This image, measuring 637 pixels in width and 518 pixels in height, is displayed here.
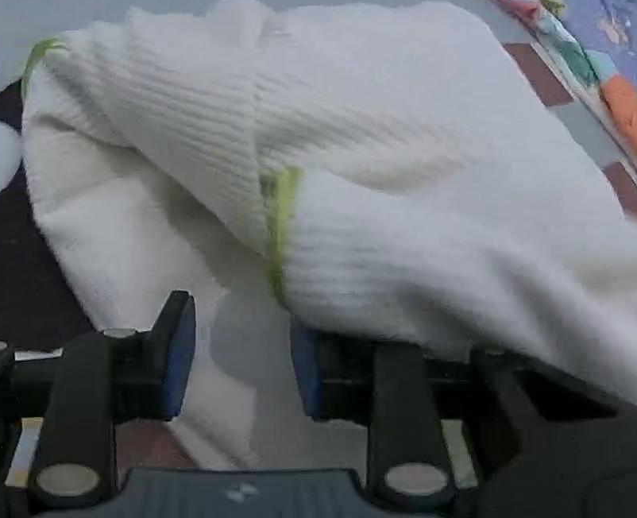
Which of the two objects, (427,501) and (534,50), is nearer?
(427,501)

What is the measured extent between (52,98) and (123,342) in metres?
0.09

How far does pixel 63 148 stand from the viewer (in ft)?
0.52

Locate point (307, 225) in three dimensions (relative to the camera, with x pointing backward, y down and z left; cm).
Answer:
(-10.1, -0.6, 0.2)

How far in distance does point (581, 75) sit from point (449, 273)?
0.47 meters

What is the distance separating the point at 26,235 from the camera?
18.6cm

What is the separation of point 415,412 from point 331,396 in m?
0.02

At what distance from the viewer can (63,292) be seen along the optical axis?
185mm

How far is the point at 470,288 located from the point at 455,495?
0.04 meters

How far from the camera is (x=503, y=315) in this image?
0.10 meters

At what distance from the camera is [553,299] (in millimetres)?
98

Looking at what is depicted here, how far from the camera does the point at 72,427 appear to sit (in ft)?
0.23

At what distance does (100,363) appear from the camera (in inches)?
3.50

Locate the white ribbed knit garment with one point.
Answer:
(311, 148)

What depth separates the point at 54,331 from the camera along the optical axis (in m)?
0.18

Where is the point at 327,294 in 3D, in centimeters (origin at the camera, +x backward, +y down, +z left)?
(-10.2, 0.6, -0.2)

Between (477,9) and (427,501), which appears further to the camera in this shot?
(477,9)

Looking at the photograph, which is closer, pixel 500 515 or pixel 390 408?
pixel 500 515
